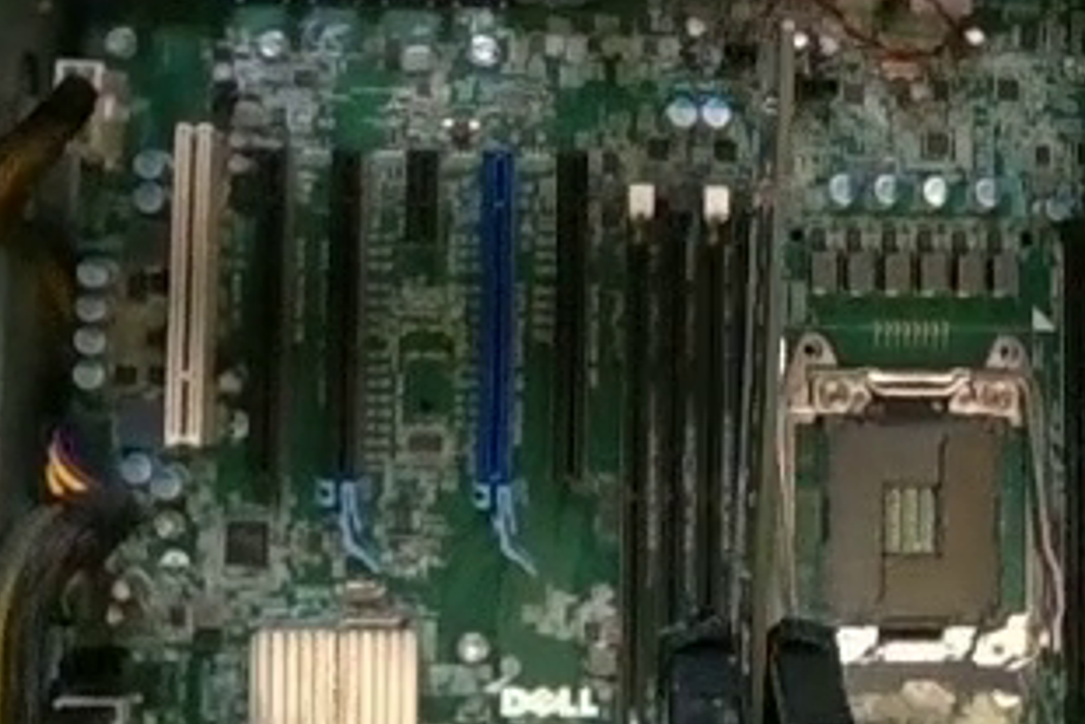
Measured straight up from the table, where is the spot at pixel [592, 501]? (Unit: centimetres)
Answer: ~0.0cm.
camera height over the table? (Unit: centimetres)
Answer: ~38.3cm.
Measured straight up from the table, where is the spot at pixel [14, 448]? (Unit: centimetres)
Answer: ~1.8cm.
